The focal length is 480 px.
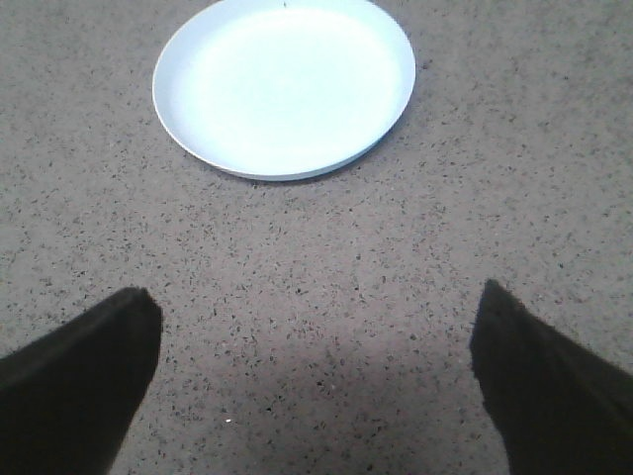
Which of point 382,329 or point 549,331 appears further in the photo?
point 382,329

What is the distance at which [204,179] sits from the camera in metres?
0.32

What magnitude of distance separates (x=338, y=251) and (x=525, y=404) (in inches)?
8.09

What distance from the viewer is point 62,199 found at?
1.051 feet

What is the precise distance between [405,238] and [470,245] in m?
0.04

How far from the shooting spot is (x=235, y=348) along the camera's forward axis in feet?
0.86

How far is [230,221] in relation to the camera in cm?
30.4

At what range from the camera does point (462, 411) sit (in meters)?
0.24

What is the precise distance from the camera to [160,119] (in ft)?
1.06

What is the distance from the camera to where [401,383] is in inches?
9.83

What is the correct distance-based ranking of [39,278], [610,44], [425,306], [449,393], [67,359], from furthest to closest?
1. [610,44]
2. [39,278]
3. [425,306]
4. [449,393]
5. [67,359]

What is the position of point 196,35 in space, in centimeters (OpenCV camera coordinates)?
(-9.2, -13.8, 37.2)

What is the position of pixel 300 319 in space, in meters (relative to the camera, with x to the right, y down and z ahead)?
(-0.010, 0.058, 0.269)

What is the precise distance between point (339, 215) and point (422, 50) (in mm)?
157

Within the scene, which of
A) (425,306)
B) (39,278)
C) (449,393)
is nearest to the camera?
(449,393)

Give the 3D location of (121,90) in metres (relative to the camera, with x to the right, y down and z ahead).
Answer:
(-0.148, -0.094, 0.368)

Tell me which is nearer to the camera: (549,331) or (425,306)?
(549,331)

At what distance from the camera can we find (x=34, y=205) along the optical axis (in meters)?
0.32

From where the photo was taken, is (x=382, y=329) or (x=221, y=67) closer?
(x=382, y=329)

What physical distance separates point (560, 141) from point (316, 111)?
0.533ft

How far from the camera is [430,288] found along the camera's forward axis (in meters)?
0.27

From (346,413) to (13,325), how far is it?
195 mm

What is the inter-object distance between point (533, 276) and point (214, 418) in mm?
188
